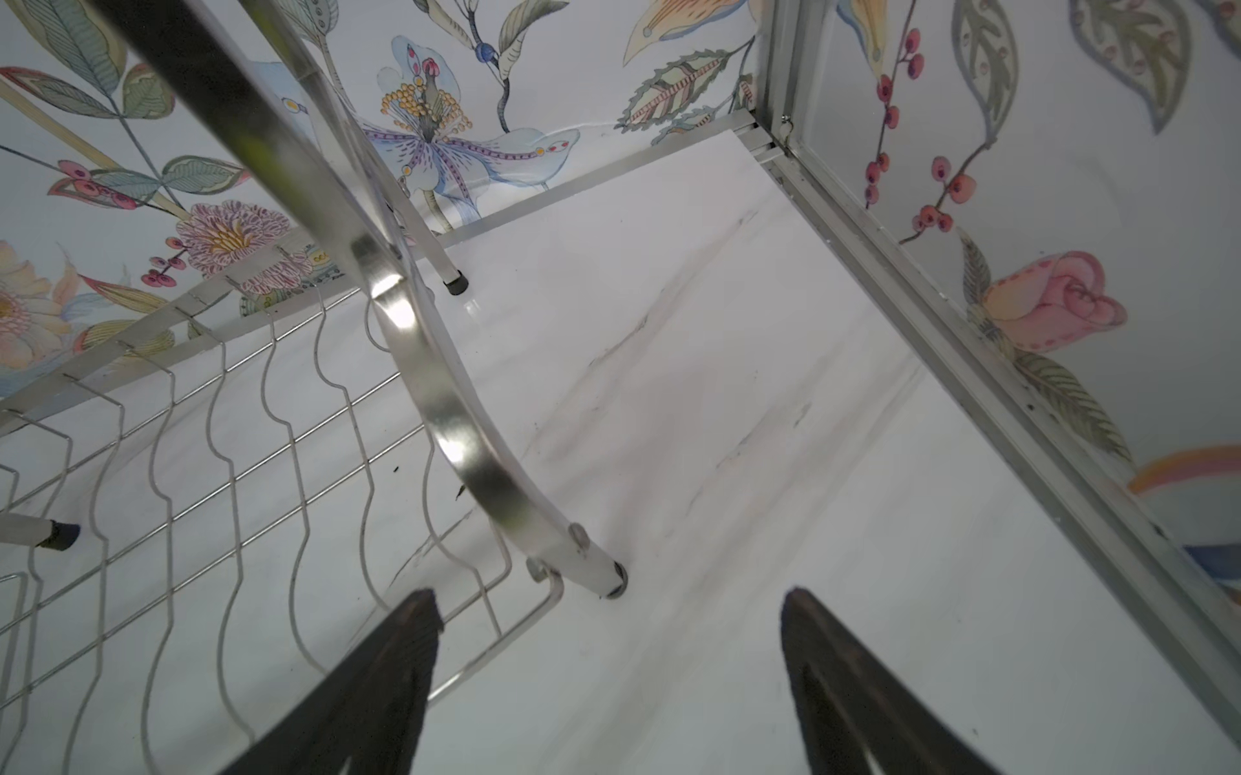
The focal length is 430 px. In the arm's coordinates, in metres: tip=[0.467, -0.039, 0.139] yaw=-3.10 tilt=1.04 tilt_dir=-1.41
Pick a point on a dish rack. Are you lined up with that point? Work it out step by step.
Dish rack: at (204, 574)
Where the gripper would land if lowered straight down: (653, 638)
Gap right in the image ~ -0.268 m
Gap up in the image ~ 0.033 m
Image right, in the arm's axes = (cos(yaw), sin(yaw)) = (cos(-3.10), sin(-3.10)) = (-0.999, -0.042)
Image up, in the arm's axes = (-sin(yaw), cos(yaw)) = (0.042, -0.999)
Move = gap right * image right + gap up * image up = -0.268 * (-0.999, -0.042) + 0.033 * (0.042, -0.999) = (0.269, -0.022) m
Target = tip + move = (0.467, -0.039) + (0.269, -0.022) = (0.736, -0.061) m
Distance to move = sqrt(0.269**2 + (-0.022)**2) = 0.270 m
Lined up (within 0.02 m)? 0.270 >= 0.02, so no
